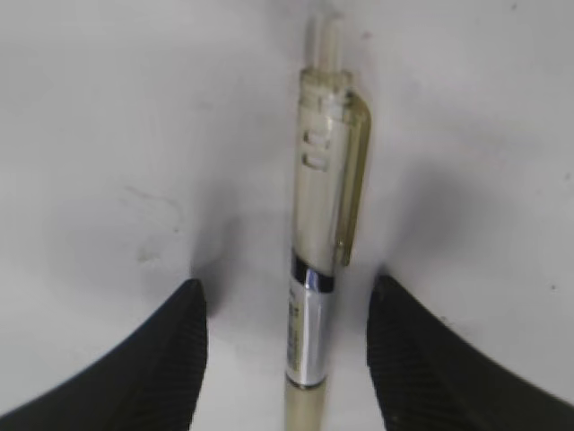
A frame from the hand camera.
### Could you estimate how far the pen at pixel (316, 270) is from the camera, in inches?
4 inches.

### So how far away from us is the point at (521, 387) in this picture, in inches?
3 inches.

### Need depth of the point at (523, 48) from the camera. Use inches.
3 inches.

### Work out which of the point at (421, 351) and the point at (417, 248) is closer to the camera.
The point at (421, 351).

